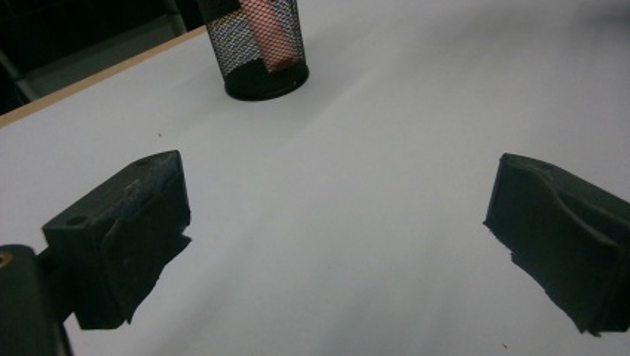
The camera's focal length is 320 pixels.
far object point (184, 82) vs point (431, 160): point (184, 82)
distance camera to point (26, 224): 0.208 m
closer: point (128, 155) or point (103, 193): point (103, 193)
point (544, 113) distance to camera: 0.223 m
point (544, 113) / point (26, 224) distance: 0.356 m
measured distance point (103, 193) to point (431, 160): 0.178 m
camera depth of point (225, 252): 0.170 m
true distance point (184, 82) to point (128, 155): 0.127 m
